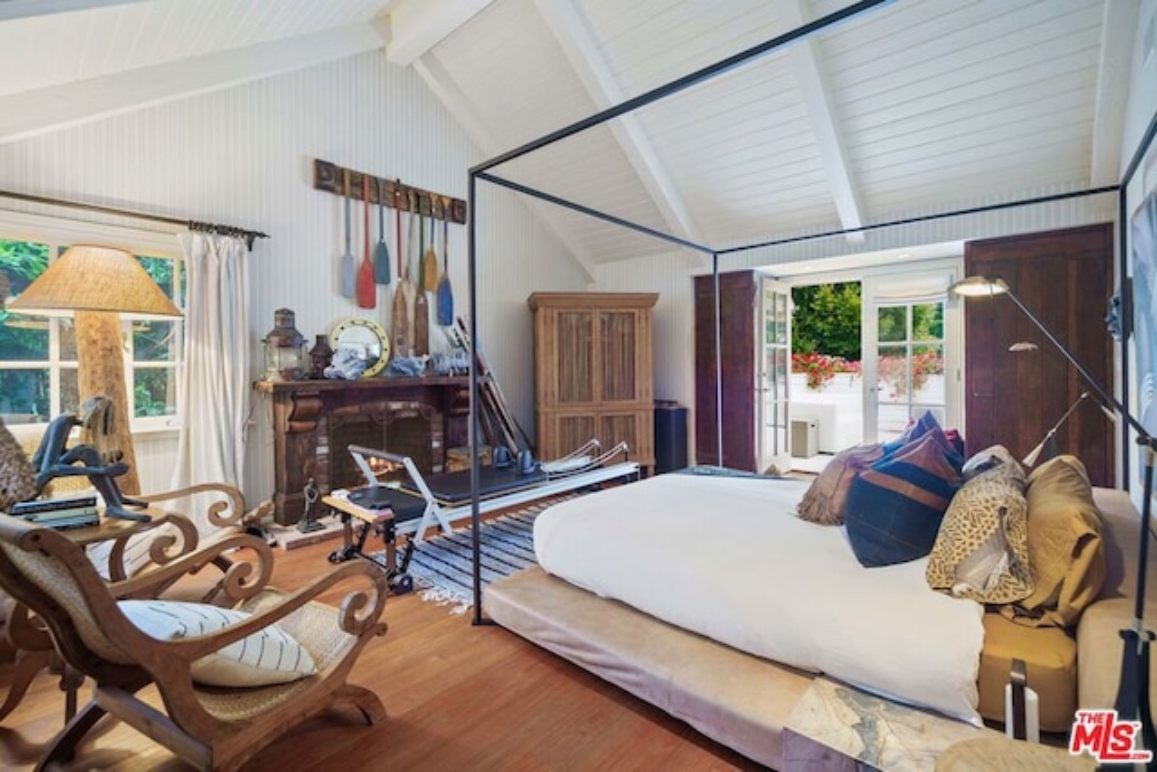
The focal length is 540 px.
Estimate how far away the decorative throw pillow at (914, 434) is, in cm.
224.2
